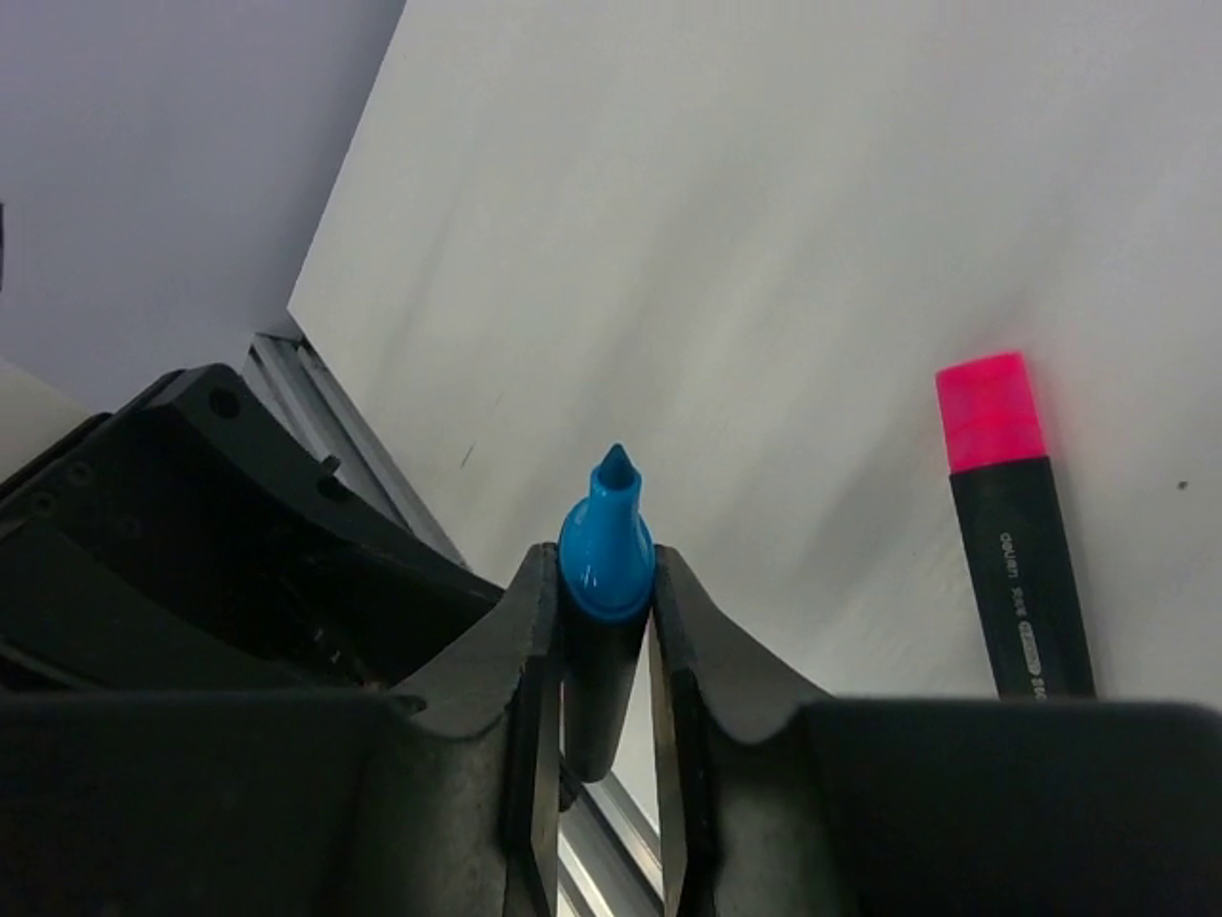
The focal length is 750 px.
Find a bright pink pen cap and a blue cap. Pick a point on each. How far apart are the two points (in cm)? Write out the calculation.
Bright pink pen cap: at (990, 421), depth ≈ 21.6 cm
Blue cap: at (604, 535), depth ≈ 11.6 cm
Gap in the image plane ≈ 11.2 cm
Depth gap = 21.6 - 11.6 = 10.0 cm
Straight-line distance = √(gap in the image plane² + depth gap²) = √(11.2² + 10.0²) = 15.0 cm
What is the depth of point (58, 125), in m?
0.475
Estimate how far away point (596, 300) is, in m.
0.353
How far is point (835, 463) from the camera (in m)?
0.262
